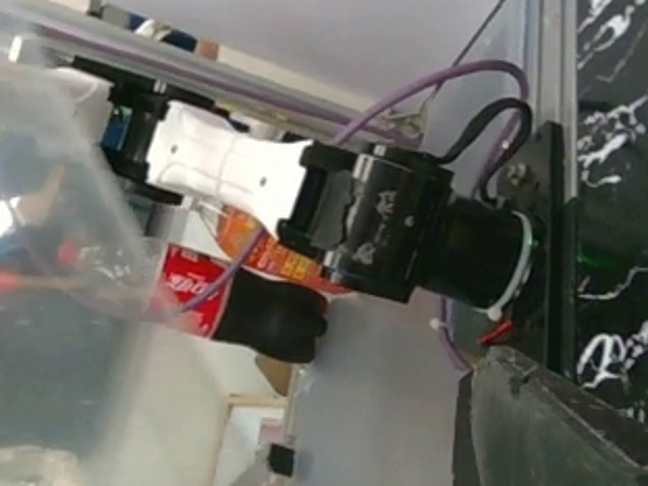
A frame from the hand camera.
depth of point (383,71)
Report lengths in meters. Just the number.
0.865

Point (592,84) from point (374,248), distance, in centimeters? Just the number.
17.9

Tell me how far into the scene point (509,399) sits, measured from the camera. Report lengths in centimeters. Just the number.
12.9

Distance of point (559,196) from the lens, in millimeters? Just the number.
556

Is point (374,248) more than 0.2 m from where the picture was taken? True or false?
True

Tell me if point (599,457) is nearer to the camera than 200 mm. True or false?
True

